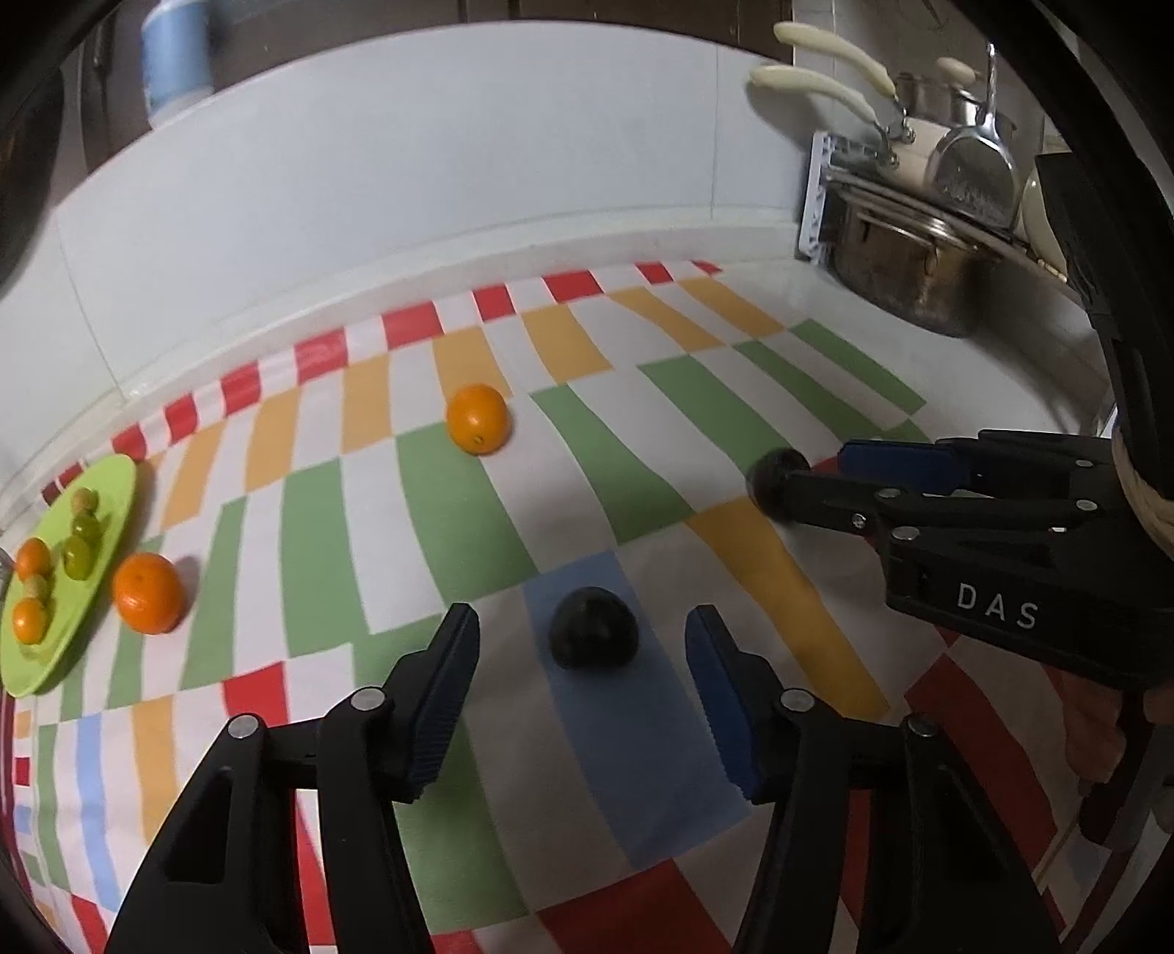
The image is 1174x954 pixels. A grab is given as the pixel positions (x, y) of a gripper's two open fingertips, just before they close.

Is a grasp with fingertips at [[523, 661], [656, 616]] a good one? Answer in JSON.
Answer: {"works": true}

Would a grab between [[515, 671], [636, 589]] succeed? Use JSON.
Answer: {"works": true}

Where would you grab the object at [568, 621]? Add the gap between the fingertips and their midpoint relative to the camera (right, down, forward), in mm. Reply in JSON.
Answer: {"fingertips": [[519, 641], [671, 637]], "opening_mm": 50, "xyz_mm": [4, 46, 143]}

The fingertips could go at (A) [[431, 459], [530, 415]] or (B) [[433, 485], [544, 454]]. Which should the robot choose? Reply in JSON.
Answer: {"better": "A", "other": "misses"}

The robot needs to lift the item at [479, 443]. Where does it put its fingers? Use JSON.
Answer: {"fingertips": [[429, 447], [531, 421]]}

